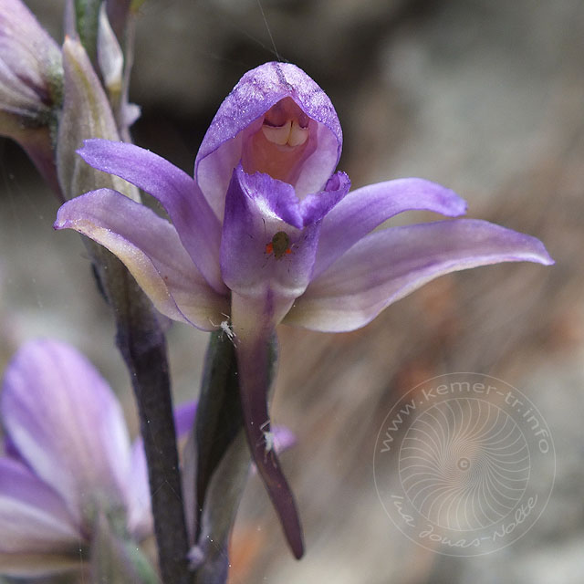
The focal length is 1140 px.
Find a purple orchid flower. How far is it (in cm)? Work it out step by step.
Location: (277, 234)
Endpoints: (69, 202), (547, 264)
Apparent size = sqrt((547 - 69)^2 + (264 - 202)^2) = 482 px
Real size ≈ 3.9 cm
Distance from the camera = focal length * real size / apparent size = 1140 * 3.9 / 482 = 9.2 cm
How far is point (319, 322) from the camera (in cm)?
9.7
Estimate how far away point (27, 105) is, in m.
0.107
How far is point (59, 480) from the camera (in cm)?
13.1
